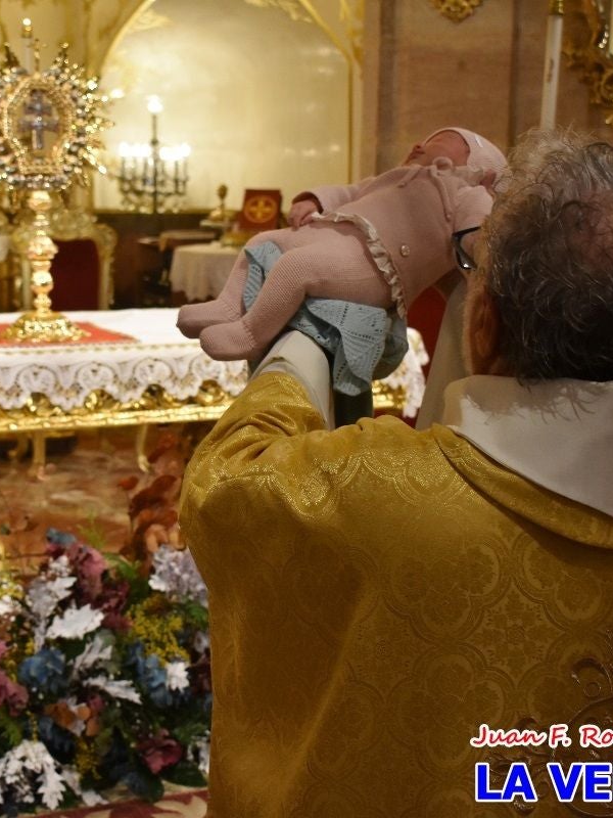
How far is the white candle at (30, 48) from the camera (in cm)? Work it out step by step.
Endpoints: (25, 17), (31, 72)
Physical span: about 16.0 cm
Span in pixels = sqrt((31 - 25)^2 + (72 - 17)^2) = 55 px
Focal length: about 1390 px
Depth = focal length * physical span / span in pixels = 1390 * 16.0 / 55 = 404.4 cm
